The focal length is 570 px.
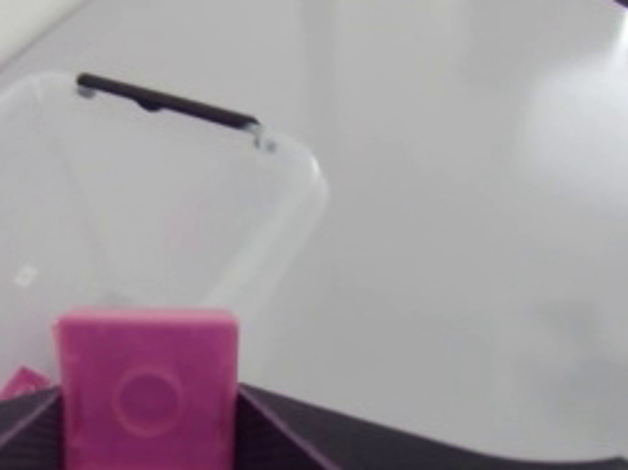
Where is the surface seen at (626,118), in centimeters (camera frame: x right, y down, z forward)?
(36.1, -12.5, 56.0)

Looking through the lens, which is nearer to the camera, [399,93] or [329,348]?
[329,348]

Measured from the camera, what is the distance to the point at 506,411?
0.342 meters

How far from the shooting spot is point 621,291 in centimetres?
40.9

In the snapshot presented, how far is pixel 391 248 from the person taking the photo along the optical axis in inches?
16.79

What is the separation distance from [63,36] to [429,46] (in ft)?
1.449

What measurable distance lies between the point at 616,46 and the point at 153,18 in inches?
24.38

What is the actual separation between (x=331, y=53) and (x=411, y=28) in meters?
0.119

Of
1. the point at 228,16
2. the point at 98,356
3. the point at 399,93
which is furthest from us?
the point at 228,16

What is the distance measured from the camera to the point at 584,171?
499 mm

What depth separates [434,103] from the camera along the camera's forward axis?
1.806ft

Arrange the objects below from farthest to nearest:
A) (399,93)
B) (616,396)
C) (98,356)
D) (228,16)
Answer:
(228,16), (399,93), (616,396), (98,356)

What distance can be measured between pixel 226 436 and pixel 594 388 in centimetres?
34.7

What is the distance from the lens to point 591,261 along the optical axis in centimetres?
42.7

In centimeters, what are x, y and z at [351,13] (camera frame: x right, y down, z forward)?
(5.8, -26.7, 66.1)

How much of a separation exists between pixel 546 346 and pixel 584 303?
0.181ft

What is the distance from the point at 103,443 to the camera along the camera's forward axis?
0.088 metres

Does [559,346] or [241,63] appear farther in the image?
[241,63]

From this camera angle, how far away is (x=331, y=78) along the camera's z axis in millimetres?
569

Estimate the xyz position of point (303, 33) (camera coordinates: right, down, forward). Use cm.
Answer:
(-0.3, -22.9, 62.6)

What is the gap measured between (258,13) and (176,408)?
637mm

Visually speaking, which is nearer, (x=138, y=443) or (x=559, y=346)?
(x=138, y=443)

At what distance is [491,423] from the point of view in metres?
0.336
